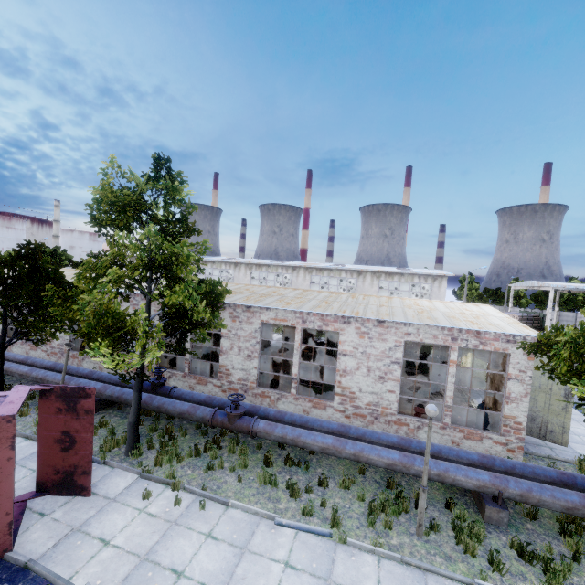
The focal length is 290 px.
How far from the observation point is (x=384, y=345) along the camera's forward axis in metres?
12.1

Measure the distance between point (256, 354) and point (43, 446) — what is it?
25.7ft

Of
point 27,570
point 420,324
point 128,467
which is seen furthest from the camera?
point 420,324

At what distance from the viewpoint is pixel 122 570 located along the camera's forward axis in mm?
6168

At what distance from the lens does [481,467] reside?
909cm

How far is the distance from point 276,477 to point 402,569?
12.8ft

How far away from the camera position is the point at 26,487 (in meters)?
8.20

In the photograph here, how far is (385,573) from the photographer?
21.5 ft

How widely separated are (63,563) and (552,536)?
12062 millimetres

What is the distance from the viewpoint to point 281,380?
15680 mm

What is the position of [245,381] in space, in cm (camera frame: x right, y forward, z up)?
(-224, 1395, -425)

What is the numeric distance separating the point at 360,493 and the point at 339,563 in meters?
2.21

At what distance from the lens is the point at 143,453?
33.1 ft

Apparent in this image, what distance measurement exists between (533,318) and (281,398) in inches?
1915

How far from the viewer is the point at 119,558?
643 cm

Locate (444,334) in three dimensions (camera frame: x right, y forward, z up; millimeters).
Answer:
(5935, 11406, -1622)

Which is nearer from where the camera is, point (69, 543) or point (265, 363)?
point (69, 543)

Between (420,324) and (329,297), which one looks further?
(329,297)

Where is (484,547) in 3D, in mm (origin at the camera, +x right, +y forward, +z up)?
(4862, 7391, -6455)

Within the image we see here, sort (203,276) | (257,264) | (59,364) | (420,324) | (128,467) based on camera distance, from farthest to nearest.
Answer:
1. (203,276)
2. (257,264)
3. (59,364)
4. (420,324)
5. (128,467)

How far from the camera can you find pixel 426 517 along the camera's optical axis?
8219mm

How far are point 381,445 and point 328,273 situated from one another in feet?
86.2
